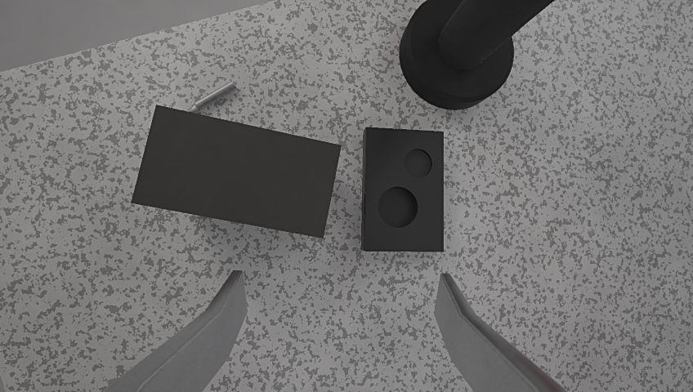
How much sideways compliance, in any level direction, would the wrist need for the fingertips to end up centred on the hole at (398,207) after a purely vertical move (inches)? 2.6 inches
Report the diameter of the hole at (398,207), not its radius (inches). 1.2 inches
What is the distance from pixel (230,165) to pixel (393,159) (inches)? 4.8 inches
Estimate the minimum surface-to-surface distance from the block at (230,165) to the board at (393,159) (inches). 1.0 inches
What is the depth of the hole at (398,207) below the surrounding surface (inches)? 0.4 inches
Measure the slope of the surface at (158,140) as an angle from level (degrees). 0 degrees
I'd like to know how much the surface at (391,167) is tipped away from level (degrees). 0 degrees
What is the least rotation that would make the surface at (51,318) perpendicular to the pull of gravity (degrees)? 0 degrees
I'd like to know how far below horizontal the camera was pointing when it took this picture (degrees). 82 degrees
